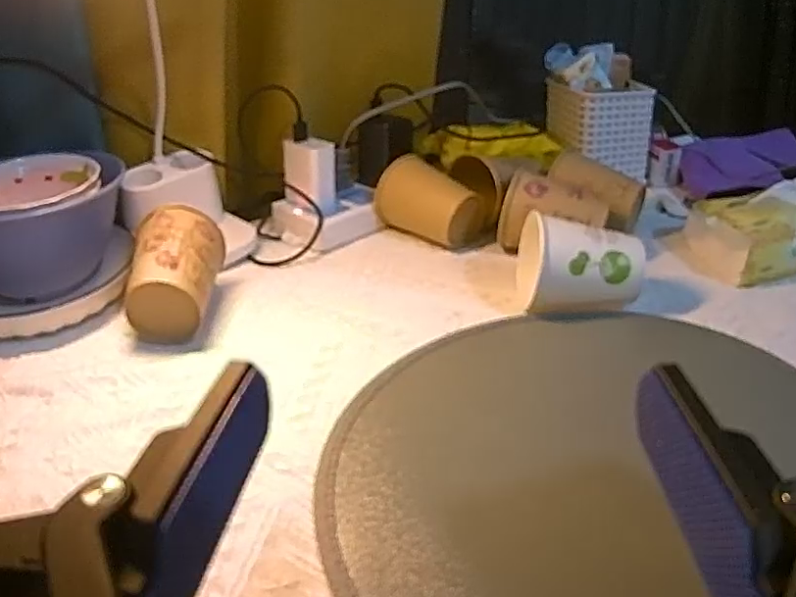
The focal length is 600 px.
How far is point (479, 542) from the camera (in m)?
0.238
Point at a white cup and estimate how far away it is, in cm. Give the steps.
Position in the image: (569, 264)
Edge pixels: (572, 310), (588, 226)
Span in the image = sqrt((588 - 572)^2 + (310 - 226)^2) = 86 px
True span ≈ 5.9 cm
Distance from the camera = focal length * true span / span in the image = 600 * 5.9 / 86 = 41.2 cm
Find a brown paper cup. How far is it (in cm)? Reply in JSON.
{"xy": [176, 264], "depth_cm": 35.8}
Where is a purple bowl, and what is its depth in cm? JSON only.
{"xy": [29, 255], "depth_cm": 33.4}
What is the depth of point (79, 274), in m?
0.376
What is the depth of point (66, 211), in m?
0.338
